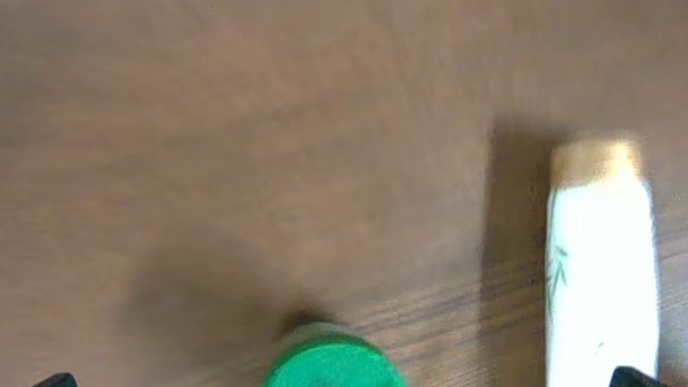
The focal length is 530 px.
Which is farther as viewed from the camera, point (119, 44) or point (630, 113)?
point (630, 113)

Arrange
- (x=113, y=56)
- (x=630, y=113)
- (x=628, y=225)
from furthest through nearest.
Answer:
(x=630, y=113) > (x=113, y=56) > (x=628, y=225)

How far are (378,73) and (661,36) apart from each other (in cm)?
19.2

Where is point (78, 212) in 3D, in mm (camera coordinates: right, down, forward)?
(-145, 10, 290)

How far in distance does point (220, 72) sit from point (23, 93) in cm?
10.9

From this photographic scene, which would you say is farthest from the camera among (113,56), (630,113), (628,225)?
(630,113)

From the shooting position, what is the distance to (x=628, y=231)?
0.271 m

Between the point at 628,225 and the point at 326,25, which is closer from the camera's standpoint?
the point at 628,225

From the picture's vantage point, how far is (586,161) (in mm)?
282

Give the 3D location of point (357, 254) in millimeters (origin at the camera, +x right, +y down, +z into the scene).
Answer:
(8, 35, 303)

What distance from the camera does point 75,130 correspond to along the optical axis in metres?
0.296

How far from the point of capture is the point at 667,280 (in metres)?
0.320

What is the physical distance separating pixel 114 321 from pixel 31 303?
0.146ft

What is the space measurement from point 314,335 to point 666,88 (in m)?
0.276

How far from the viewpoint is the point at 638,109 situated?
0.336 meters

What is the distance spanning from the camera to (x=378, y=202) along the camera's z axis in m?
0.309

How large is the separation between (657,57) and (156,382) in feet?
1.198

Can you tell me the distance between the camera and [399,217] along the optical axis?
308 millimetres

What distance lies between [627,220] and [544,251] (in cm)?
5.5

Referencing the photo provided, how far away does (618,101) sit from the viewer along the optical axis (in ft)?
1.100

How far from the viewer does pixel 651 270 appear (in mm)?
280

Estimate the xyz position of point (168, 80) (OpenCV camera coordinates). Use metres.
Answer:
(-0.101, -0.065, 0.306)

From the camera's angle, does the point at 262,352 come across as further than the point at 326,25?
No
